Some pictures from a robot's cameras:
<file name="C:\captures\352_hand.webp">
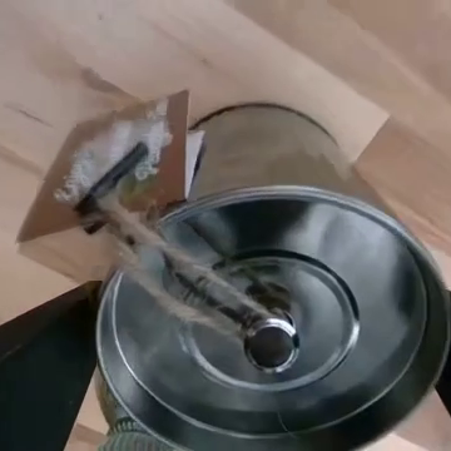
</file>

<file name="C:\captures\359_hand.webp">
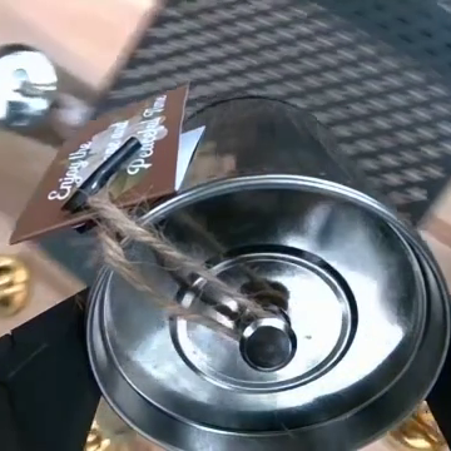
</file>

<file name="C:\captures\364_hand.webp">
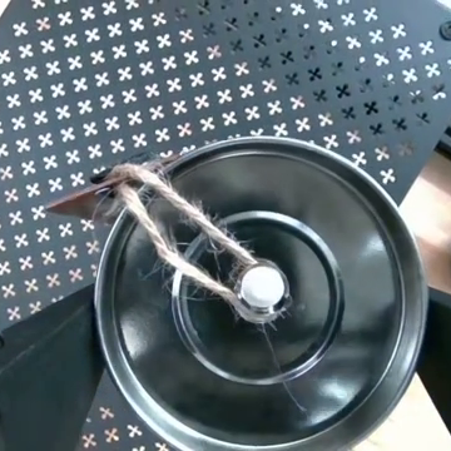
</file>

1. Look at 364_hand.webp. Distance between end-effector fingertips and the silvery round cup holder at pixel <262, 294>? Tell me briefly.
About 20mm from the silvery round cup holder at pixel <262, 294>.
